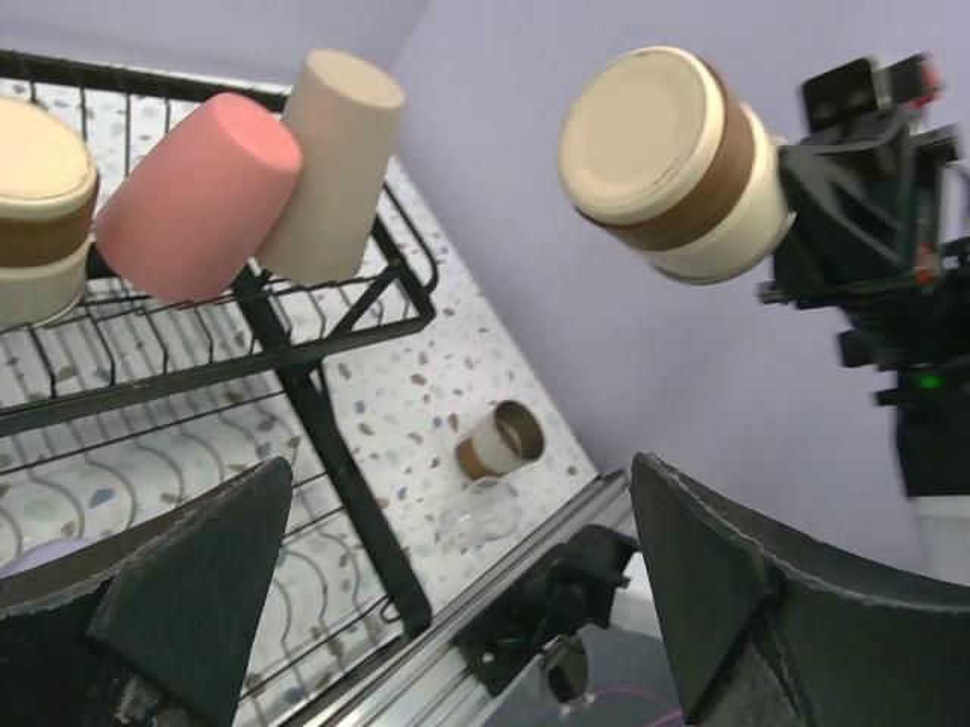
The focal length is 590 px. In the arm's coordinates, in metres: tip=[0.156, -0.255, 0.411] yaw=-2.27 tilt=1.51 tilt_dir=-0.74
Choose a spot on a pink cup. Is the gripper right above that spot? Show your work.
Pink cup: at (193, 211)
Spot straight below the gripper: (132, 691)
Error right in the image ≈ -0.083 m (as if seen from straight overhead; perspective puts the point's pixel right of the landing spot)
Error up in the image ≈ 0.178 m
Image right, in the arm's axes = (cos(yaw), sin(yaw)) = (cos(-2.27), sin(-2.27)) = (-0.644, -0.765)
Image up, in the arm's axes = (-sin(yaw), cos(yaw)) = (0.765, -0.644)
Move = error right × image right + error up × image up = -0.083 × (-0.644, -0.765) + 0.178 × (0.765, -0.644) = (0.190, -0.051) m
New position = tip + move = (0.156, -0.255) + (0.190, -0.051) = (0.346, -0.306) m
Distance to move = √(0.190² + (-0.051)²) = 0.197 m
Lined up (within 0.02 m)? 0.197 ≥ 0.02, so no
